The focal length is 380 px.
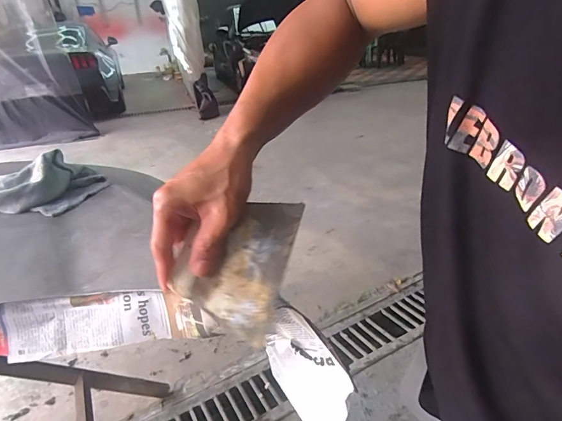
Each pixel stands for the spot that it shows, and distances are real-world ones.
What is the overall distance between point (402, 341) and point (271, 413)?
0.60 m

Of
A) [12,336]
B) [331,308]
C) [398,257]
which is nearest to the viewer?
[12,336]

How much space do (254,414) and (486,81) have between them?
1.34 meters

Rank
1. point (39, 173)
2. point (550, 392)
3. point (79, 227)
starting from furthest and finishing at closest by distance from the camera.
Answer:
1. point (39, 173)
2. point (79, 227)
3. point (550, 392)

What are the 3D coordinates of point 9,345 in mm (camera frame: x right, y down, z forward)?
(-318, 158, 430)

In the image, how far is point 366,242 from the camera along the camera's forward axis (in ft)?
7.09

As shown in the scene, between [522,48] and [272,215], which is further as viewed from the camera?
[272,215]

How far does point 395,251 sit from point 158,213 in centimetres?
189.1

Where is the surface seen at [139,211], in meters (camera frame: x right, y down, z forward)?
(-0.225, 0.002, 0.587)

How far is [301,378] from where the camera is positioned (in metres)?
0.43

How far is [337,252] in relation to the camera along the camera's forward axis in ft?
6.91

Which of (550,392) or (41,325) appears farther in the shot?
(41,325)

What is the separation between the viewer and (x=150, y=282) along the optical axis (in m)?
0.42

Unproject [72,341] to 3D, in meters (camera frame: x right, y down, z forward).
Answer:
(-0.249, 0.157, 0.441)

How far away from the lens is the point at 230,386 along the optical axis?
138.6cm

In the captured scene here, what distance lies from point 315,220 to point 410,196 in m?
0.72

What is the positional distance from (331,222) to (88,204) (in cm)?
187.7

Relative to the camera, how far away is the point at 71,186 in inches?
27.06

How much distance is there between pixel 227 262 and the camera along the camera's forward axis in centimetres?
35.4

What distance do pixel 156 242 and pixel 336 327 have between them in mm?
1435

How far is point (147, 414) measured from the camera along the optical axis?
51.14 inches

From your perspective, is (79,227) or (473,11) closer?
(473,11)

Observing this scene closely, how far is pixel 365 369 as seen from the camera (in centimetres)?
141.1
